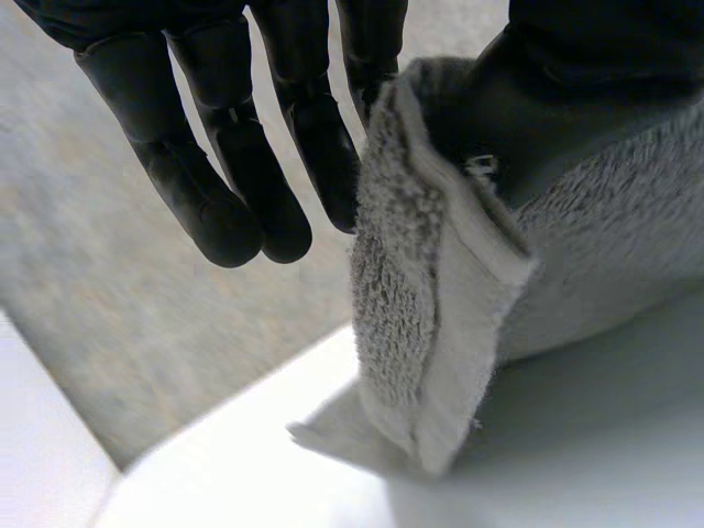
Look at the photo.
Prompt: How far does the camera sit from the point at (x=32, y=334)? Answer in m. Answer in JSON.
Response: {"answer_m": 0.577}

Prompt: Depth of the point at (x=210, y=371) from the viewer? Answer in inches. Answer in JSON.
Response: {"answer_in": 24.5}

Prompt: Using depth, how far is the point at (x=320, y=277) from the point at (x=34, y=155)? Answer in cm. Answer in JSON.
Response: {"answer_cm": 42.3}

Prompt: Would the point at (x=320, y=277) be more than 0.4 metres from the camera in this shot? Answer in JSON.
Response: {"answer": true}

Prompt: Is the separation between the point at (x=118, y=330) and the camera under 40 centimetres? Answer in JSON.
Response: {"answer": false}

